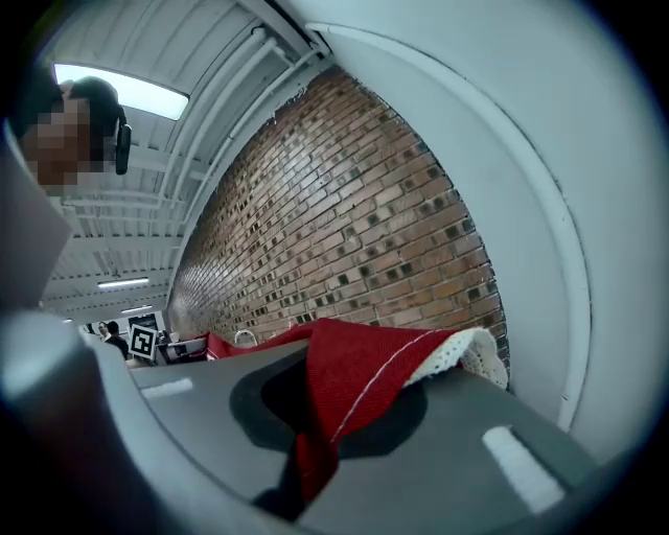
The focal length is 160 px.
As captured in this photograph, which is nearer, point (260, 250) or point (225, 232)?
point (260, 250)

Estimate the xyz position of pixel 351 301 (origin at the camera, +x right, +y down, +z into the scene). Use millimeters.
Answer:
(72, 173, 699)

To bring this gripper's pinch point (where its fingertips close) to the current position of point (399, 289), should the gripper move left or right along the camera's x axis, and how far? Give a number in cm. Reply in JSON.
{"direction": "right", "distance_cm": 26.2}

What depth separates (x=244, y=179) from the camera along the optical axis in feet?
3.452

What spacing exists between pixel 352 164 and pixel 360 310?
26.20 inches

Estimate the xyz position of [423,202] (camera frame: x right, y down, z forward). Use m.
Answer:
(0.334, -0.232, 0.535)

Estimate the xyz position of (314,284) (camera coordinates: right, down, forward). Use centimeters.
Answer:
(-10.9, 10.9, 79.0)

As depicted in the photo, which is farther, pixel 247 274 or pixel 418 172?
pixel 247 274

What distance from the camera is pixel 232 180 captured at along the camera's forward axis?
114.4 cm

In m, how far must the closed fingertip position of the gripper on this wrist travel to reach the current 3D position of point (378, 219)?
0.592

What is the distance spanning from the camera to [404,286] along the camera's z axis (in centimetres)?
59.1

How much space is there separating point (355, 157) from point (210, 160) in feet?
6.049

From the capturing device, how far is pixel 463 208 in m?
0.467

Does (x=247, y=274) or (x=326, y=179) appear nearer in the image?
(x=326, y=179)

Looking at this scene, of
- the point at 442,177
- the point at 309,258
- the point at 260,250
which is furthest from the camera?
the point at 260,250

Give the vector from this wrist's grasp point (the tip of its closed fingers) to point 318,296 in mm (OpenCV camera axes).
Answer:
(-81, 114, 677)

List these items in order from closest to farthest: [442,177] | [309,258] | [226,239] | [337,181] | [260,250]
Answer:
[442,177], [337,181], [309,258], [260,250], [226,239]

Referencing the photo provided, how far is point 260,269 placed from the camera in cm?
98.5

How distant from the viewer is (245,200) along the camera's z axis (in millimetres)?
1046

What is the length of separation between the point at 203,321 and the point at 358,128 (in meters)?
2.643

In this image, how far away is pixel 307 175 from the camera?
0.771 metres

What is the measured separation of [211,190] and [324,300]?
5.551 ft

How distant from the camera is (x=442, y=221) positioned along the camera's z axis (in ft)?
1.668

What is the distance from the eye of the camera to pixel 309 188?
30.25 inches

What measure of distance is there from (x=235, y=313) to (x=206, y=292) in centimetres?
72.3

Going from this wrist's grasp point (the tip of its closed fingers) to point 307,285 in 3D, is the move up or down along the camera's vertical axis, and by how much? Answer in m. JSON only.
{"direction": "down", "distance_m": 0.065}

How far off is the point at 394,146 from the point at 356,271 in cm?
56.5
